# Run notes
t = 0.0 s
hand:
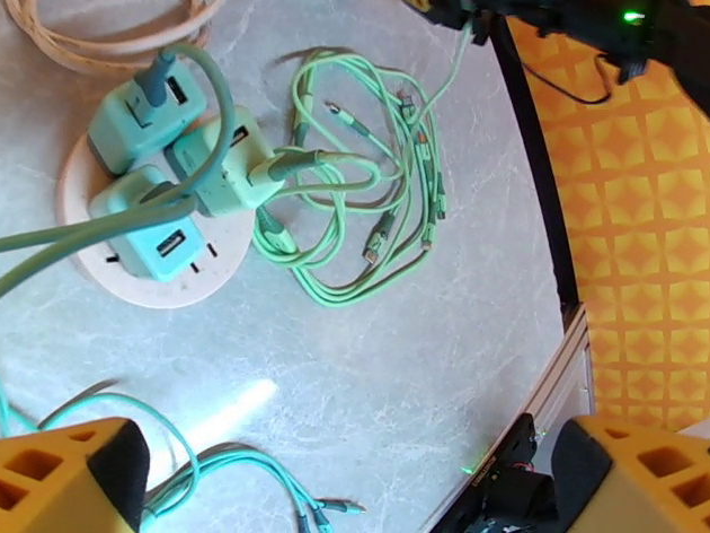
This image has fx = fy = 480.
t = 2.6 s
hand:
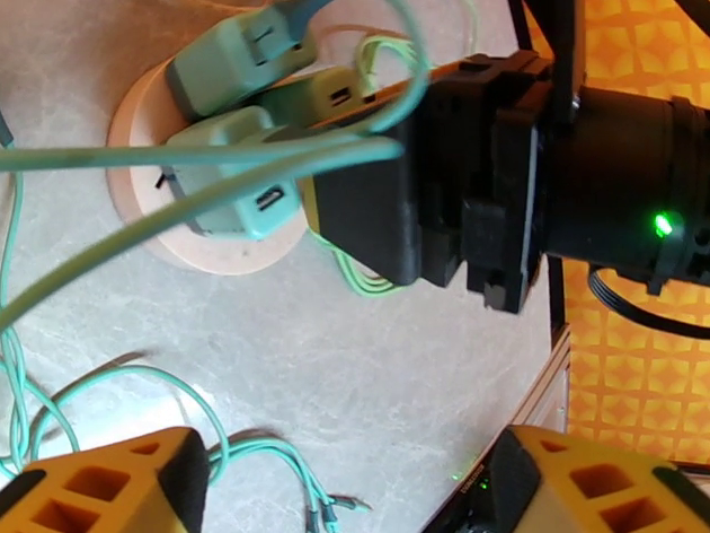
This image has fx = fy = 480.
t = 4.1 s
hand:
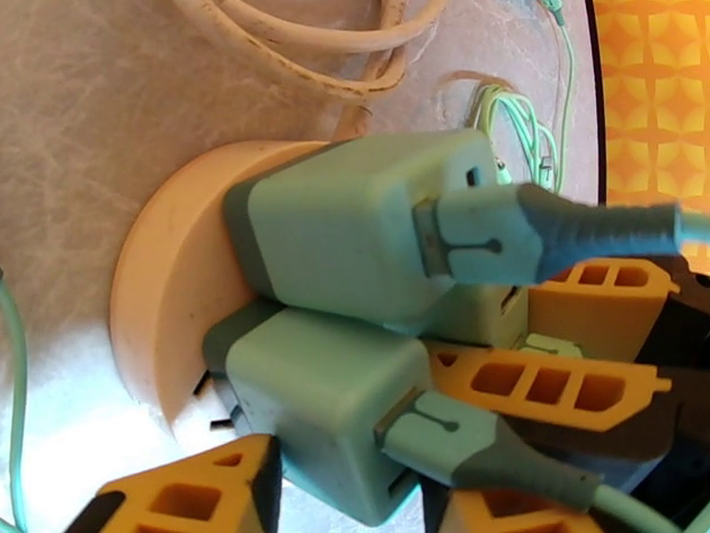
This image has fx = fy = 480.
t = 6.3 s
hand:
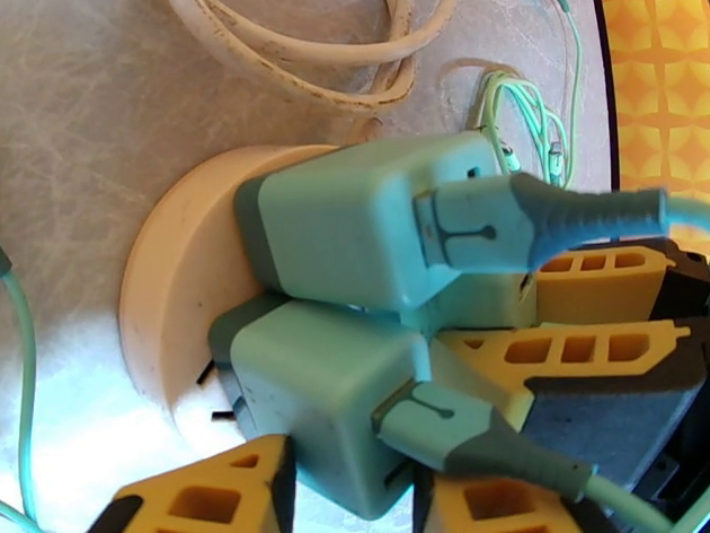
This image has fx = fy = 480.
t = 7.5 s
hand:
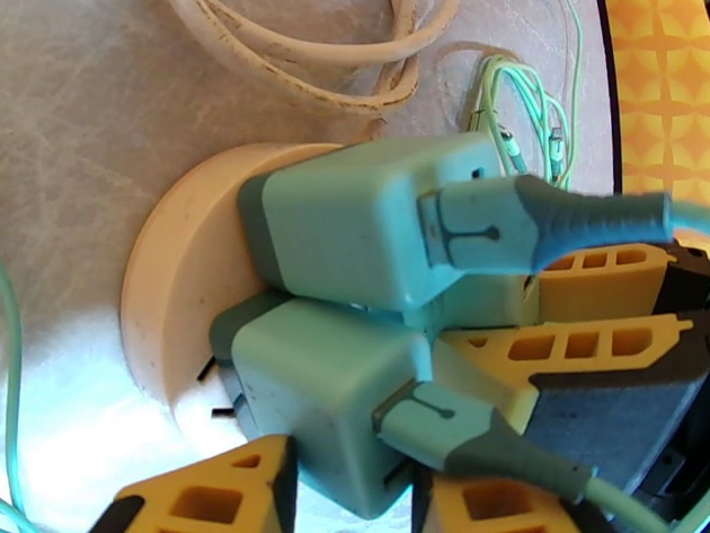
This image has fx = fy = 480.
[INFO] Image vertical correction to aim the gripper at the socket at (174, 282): Up
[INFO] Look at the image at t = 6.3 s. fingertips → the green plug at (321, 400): 24 millimetres
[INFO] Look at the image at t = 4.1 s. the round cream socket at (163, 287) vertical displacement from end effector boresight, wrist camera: Up 25 millimetres
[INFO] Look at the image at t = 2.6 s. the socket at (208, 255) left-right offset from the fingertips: Left 55 millimetres
